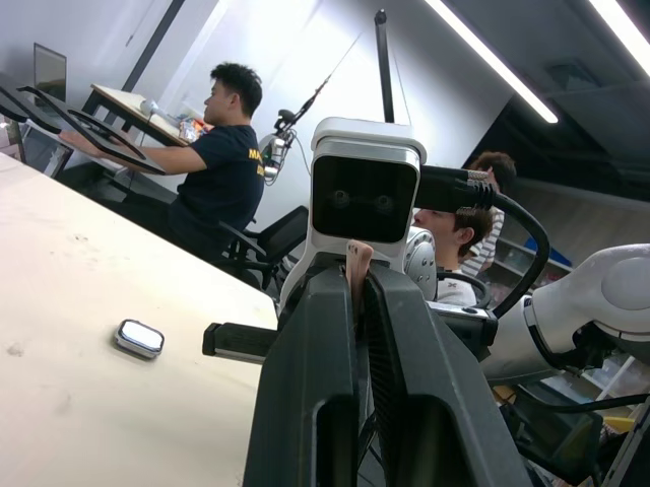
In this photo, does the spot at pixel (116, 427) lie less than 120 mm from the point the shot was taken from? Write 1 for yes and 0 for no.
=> 0
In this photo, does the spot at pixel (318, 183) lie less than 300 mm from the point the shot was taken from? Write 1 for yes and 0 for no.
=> 1
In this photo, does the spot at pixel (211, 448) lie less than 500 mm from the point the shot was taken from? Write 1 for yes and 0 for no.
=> 1
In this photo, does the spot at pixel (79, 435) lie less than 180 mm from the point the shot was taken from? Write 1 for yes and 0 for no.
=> 0
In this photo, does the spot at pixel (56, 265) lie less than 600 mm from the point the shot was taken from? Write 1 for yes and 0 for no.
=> 1
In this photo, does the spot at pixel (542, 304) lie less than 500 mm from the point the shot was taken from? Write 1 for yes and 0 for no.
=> 1
